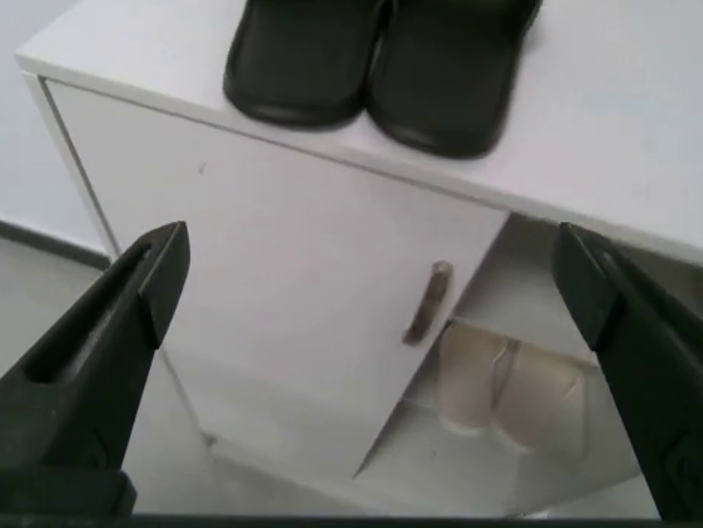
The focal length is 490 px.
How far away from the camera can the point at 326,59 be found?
0.975 feet

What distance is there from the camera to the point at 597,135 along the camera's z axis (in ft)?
1.07

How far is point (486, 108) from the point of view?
0.29m

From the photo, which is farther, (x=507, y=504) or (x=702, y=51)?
(x=507, y=504)

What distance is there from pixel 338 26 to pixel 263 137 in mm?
89

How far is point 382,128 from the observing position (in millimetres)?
289

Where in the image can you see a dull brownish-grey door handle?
(429,303)

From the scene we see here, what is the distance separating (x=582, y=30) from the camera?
0.39 metres

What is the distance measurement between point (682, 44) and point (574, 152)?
6.97 inches

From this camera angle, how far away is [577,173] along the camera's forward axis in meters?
0.30

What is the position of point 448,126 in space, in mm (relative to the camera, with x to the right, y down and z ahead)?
(56, -79, 283)

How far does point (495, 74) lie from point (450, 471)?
0.64 meters

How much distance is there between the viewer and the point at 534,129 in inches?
12.69

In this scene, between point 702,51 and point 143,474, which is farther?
point 143,474

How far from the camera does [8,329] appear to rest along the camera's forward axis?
961 millimetres

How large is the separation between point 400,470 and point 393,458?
0.02 m

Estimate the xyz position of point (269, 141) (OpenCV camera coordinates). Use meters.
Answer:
(-0.050, -0.074, 0.295)
